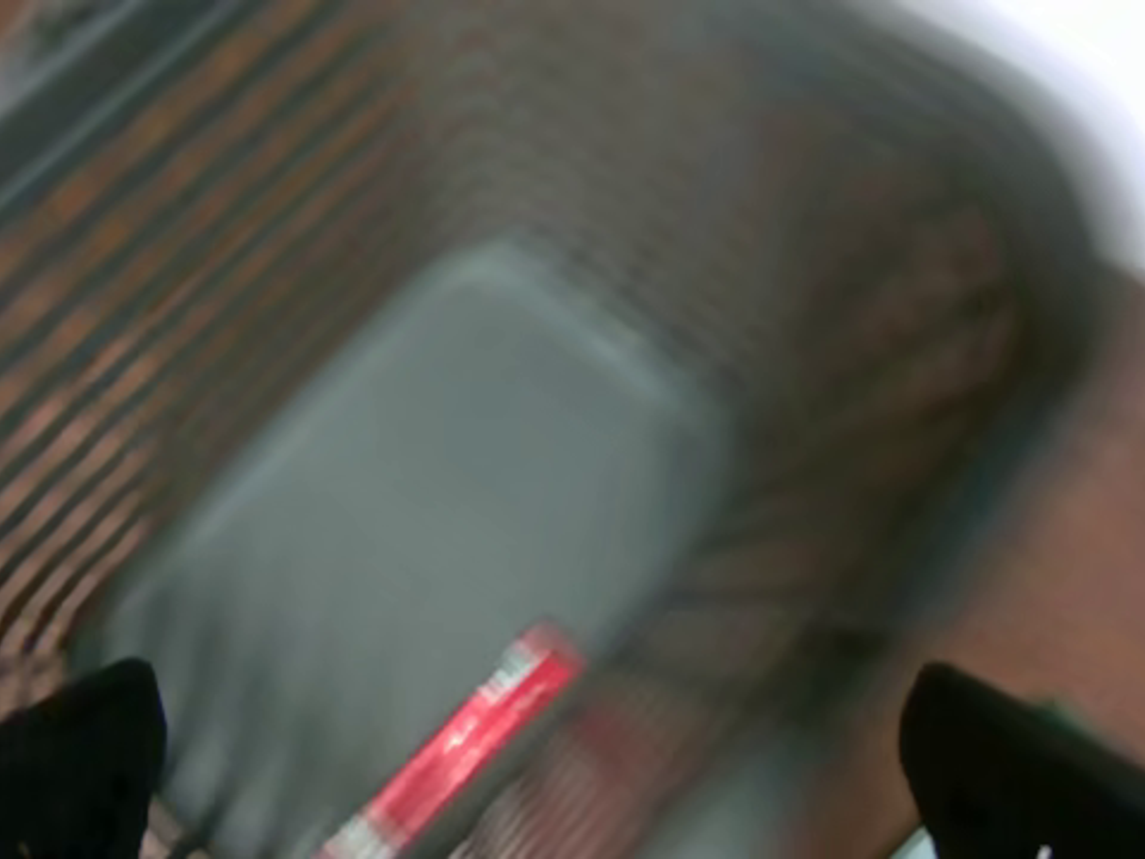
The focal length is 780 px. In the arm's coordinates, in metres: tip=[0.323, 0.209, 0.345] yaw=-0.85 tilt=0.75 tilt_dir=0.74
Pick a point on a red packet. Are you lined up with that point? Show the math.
Red packet: at (537, 666)
Spot straight below the gripper: (530, 675)
Error right in the image ~ 0.004 m
Error up in the image ~ 0.005 m
Image right, in the arm's axes = (cos(yaw), sin(yaw)) = (cos(-0.85), sin(-0.85)) = (0.660, -0.751)
Image up, in the arm's axes = (-sin(yaw), cos(yaw)) = (0.751, 0.660)
Move = error right * image right + error up * image up = 0.004 * (0.660, -0.751) + 0.005 * (0.751, 0.660) = (0.006, 0.000) m
Target = tip + move = (0.323, 0.209) + (0.006, 0.000) = (0.329, 0.209) m
Distance to move = sqrt(0.006**2 + 0.000**2) = 0.006 m
Lined up (within 0.02 m)? 0.006 < 0.02, so yes
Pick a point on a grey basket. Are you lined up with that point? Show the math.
Grey basket: at (359, 332)
Spot straight below the gripper: (530, 675)
Error right in the image ~ -0.101 m
Error up in the image ~ 0.187 m
Image right, in the arm's axes = (cos(yaw), sin(yaw)) = (cos(-0.85), sin(-0.85)) = (0.660, -0.751)
Image up, in the arm's axes = (-sin(yaw), cos(yaw)) = (0.751, 0.660)
Move = error right * image right + error up * image up = -0.101 * (0.660, -0.751) + 0.187 * (0.751, 0.660) = (0.074, 0.199) m
Target = tip + move = (0.323, 0.209) + (0.074, 0.199) = (0.397, 0.408) m
Distance to move = sqrt(0.074**2 + 0.199**2) = 0.212 m
Lined up (within 0.02 m)? 0.212 >= 0.02, so no
